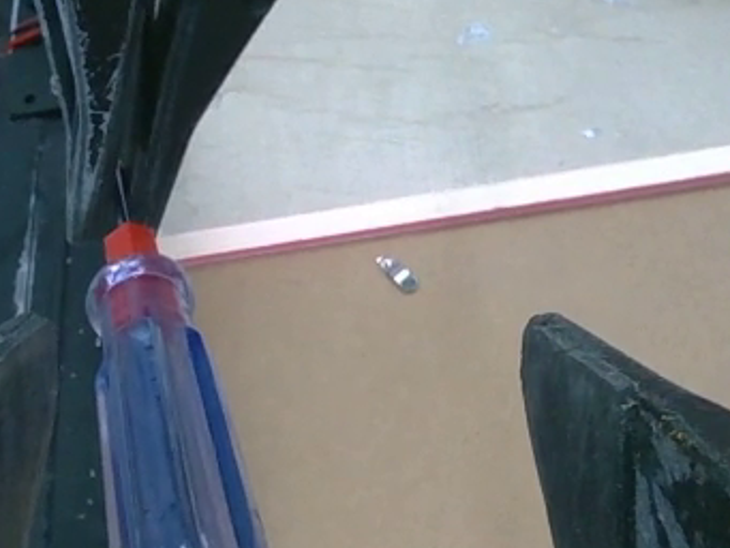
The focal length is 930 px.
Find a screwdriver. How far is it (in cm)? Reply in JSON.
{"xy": [185, 529], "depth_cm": 11.4}
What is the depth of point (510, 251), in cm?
42.6
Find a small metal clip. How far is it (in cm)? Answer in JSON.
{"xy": [392, 264], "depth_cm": 43.4}
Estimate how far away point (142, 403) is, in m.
0.137
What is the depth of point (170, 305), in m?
0.164
